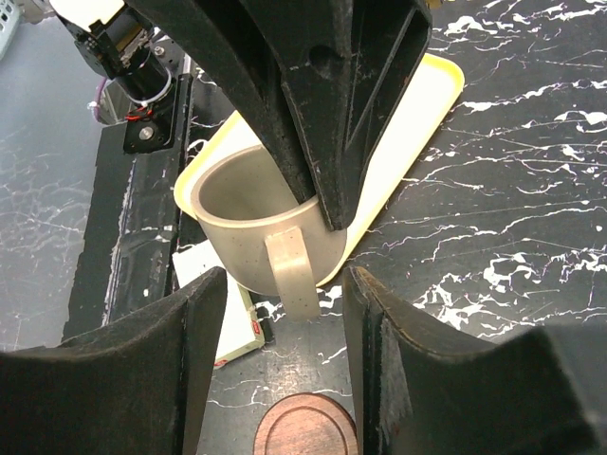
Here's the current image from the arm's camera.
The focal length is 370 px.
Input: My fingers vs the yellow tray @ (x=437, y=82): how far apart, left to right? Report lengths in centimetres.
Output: 16.5cm to the right, roughly.
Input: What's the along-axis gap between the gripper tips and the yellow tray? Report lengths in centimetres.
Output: Still 31.2cm.
